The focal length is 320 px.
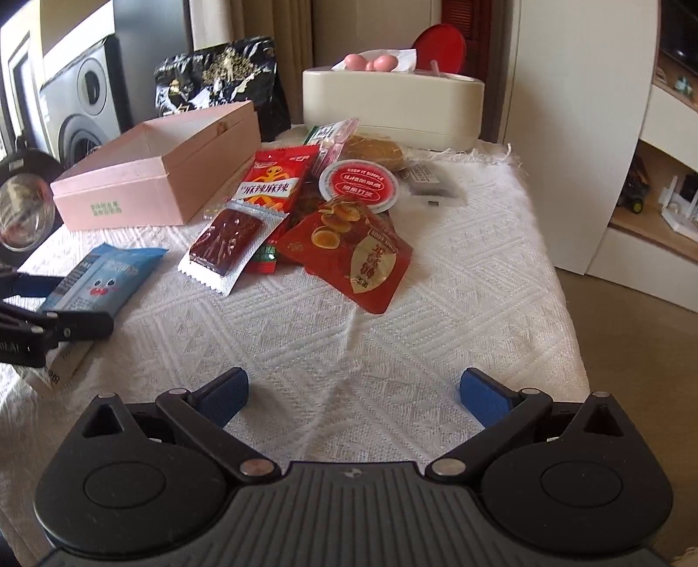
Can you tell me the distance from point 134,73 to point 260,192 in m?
0.728

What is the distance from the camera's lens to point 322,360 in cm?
16.1

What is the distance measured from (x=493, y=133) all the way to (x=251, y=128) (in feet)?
2.660

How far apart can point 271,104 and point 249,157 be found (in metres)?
0.102

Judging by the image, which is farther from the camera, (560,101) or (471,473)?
(560,101)

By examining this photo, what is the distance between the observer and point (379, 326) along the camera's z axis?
0.177 meters

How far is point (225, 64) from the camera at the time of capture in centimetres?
36.5

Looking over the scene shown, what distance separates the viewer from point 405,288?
198mm

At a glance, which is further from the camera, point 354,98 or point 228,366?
point 354,98

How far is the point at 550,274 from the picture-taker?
208 millimetres

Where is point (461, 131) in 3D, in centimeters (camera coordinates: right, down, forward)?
(13.6, -20.2, 35.4)

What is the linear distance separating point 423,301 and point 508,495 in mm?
151

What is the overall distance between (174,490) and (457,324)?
162 mm

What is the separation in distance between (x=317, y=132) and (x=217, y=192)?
11.7 cm

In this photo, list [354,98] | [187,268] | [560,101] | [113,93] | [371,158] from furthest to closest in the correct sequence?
[560,101], [113,93], [354,98], [371,158], [187,268]

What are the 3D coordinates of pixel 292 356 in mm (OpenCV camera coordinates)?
(-31, 32, 163)

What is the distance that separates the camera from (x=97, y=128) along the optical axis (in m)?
0.657

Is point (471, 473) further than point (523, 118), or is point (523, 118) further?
point (523, 118)

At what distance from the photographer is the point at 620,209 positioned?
85.0 centimetres

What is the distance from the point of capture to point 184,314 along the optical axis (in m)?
0.183

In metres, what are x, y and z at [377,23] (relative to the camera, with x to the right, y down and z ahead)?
(0.061, -0.663, 0.595)

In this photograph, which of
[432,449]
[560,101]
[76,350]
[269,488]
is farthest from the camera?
[560,101]

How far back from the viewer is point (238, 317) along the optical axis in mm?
182
